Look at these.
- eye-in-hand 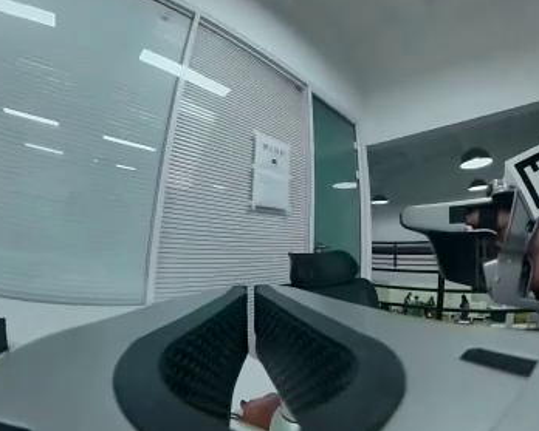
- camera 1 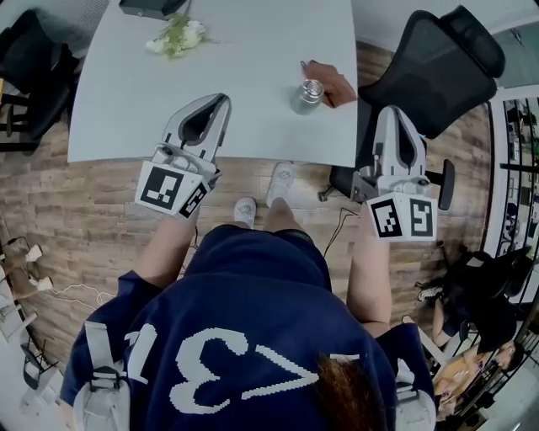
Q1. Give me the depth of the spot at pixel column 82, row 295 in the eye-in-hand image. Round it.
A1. approximately 0.73 metres

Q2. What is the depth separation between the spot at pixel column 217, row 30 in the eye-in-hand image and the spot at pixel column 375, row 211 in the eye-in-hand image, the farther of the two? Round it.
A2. approximately 3.41 metres

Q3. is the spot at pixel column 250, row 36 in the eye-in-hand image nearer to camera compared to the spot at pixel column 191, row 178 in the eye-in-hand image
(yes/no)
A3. no

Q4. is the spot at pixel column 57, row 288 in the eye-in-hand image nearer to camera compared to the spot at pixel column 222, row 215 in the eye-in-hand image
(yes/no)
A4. yes

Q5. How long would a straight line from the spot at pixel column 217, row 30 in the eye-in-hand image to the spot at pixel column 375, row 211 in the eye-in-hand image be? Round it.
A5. approximately 4.34 metres

